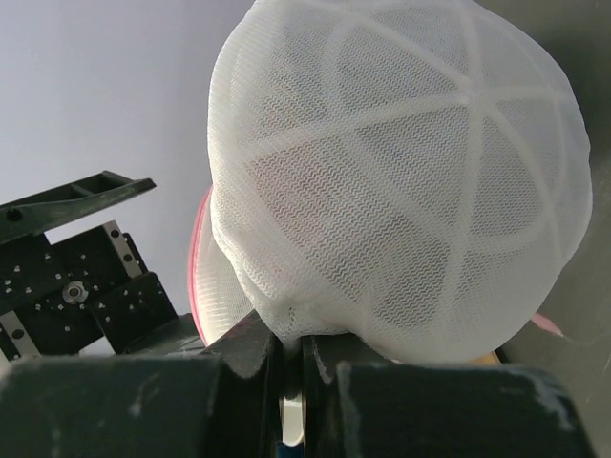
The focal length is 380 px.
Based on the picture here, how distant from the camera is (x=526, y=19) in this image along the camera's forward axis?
1.219 feet

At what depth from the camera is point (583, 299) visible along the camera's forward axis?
328mm

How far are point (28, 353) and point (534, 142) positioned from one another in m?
0.293

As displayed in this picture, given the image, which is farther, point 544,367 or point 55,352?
point 544,367

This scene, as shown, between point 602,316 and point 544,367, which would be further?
point 544,367

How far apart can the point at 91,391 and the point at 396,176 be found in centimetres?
8.4

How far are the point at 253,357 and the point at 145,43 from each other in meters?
0.671

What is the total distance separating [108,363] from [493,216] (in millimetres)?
106

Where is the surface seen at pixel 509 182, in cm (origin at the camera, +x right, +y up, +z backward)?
(6.1, 1.5, -11.1)

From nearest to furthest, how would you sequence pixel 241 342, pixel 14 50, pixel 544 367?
pixel 241 342 → pixel 544 367 → pixel 14 50

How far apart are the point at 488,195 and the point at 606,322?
0.301 m

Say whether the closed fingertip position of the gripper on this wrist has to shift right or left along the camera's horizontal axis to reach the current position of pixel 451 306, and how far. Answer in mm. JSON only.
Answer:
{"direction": "right", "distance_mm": 46}

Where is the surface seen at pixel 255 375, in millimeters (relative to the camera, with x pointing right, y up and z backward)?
(-5, -15, -39)

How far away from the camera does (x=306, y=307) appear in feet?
0.316

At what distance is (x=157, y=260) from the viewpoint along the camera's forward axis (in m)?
0.811

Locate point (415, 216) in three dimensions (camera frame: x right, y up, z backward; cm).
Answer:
(3.0, 0.4, -10.1)

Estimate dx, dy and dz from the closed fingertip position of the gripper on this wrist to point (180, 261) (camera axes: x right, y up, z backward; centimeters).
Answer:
(-27.4, -4.6, -68.5)

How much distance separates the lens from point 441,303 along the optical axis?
10.7 cm

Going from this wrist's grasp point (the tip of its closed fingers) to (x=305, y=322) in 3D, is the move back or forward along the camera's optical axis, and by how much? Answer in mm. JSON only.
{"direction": "back", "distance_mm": 56}

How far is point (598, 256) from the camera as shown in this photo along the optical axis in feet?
1.043

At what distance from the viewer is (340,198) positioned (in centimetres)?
9.6

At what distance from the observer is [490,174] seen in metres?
0.108

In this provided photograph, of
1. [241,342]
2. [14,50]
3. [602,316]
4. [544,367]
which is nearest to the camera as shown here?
[241,342]

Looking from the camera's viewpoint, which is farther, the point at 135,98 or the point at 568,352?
the point at 135,98

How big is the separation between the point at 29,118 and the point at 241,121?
26.23 inches

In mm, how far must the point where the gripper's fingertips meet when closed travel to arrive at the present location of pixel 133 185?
124

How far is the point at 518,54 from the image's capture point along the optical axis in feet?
0.392
